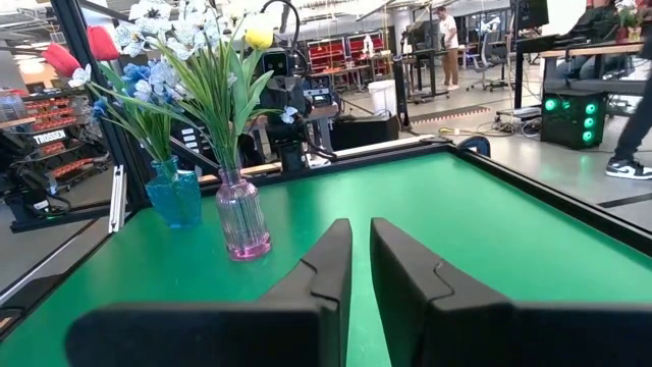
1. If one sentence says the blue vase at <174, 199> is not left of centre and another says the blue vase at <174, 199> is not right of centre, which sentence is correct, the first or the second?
the second
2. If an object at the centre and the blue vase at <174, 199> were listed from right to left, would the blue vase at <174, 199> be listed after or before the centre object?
after
